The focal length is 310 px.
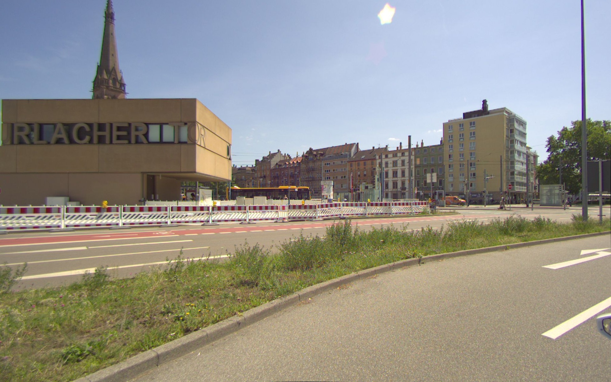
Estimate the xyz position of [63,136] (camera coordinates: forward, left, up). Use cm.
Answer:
(2052, 1602, 359)

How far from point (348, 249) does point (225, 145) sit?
22729 millimetres

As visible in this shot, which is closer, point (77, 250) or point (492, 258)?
point (492, 258)

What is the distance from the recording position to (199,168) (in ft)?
70.6

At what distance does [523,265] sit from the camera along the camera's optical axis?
664 cm

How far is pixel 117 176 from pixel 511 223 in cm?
2228

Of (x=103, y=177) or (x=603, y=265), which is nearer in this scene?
(x=603, y=265)

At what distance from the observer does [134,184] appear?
20468 mm

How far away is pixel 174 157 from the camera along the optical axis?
20.4m

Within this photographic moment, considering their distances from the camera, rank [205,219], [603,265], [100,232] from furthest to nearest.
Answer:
[205,219] → [100,232] → [603,265]

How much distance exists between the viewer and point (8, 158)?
809 inches

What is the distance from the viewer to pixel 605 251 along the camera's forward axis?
8.41 metres

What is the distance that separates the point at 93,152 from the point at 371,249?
68.1ft

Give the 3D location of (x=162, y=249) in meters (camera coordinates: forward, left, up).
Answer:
(8.75, 4.05, -1.50)

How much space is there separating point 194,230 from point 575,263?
1233 cm

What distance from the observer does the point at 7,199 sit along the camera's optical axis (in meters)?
20.5

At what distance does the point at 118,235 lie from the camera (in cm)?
1097

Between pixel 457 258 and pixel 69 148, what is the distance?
23625mm

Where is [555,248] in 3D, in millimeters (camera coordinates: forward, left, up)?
(8787, -6935, -1495)

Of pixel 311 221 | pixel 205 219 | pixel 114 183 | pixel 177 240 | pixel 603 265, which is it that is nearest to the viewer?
pixel 603 265

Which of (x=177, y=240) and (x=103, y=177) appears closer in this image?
(x=177, y=240)

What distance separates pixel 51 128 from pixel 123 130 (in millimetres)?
4720

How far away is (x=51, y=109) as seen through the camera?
2056cm
